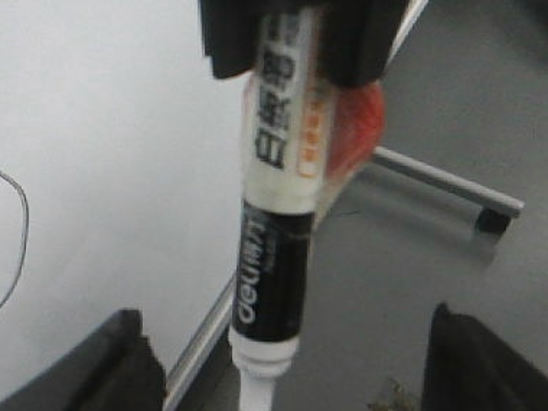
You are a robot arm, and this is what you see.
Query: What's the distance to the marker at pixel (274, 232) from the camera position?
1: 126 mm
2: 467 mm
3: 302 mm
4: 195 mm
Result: 1
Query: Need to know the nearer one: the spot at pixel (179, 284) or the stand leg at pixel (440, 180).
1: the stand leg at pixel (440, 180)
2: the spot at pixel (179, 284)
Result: 2
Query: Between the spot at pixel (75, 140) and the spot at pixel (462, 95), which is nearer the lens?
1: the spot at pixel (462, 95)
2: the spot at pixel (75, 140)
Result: 2
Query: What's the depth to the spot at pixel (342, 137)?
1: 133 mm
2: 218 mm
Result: 1
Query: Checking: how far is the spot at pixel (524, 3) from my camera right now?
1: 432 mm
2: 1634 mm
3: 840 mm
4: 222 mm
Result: 2
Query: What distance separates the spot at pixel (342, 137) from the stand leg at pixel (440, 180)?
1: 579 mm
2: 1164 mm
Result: 2
